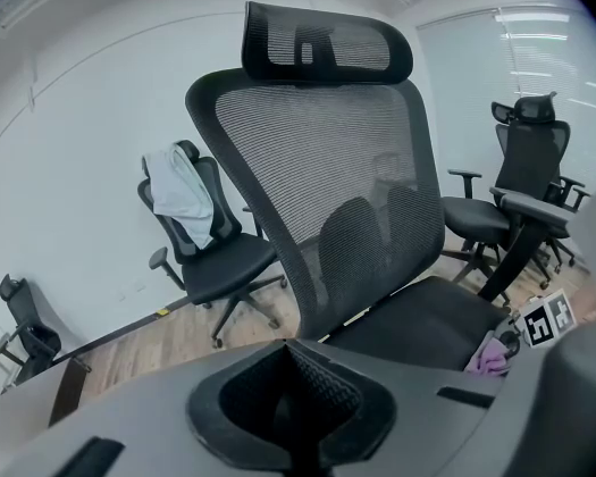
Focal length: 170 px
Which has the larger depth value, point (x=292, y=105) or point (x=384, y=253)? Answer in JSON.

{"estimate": "point (x=384, y=253)"}

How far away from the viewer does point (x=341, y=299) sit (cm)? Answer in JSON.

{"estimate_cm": 30.9}

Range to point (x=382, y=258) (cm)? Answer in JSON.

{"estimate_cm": 33.8}

